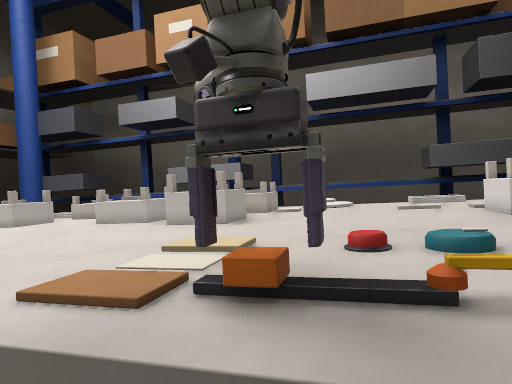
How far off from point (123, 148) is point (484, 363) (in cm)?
839.8

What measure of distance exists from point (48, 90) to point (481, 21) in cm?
499.8

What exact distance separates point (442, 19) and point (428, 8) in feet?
0.771

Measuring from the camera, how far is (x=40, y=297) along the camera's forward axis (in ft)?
1.037

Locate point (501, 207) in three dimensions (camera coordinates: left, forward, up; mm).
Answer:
(-635, 871, -40)

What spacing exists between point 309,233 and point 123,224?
1.003 m

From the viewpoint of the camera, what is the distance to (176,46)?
0.743ft

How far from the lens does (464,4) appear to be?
288.3cm

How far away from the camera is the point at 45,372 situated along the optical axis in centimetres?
21.7

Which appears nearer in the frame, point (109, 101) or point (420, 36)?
point (420, 36)

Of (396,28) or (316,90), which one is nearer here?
(316,90)

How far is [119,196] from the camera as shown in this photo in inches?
161.71

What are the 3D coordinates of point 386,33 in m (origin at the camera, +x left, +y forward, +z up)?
(-1.230, 3.173, 1.494)

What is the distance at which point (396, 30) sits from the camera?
10.721ft

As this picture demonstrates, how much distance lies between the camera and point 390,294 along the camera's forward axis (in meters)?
0.262

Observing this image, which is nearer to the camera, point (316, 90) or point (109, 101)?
point (316, 90)

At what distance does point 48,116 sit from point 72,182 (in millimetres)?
827

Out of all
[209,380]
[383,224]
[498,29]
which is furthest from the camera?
[498,29]

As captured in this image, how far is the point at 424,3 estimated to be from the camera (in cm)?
297.3

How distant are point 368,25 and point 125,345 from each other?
139.17 inches

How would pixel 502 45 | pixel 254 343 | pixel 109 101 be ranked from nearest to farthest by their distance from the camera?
pixel 254 343 < pixel 502 45 < pixel 109 101

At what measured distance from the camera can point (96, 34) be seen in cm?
769.5

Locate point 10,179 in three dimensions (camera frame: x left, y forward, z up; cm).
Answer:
(448.9, 615.6, 22.9)
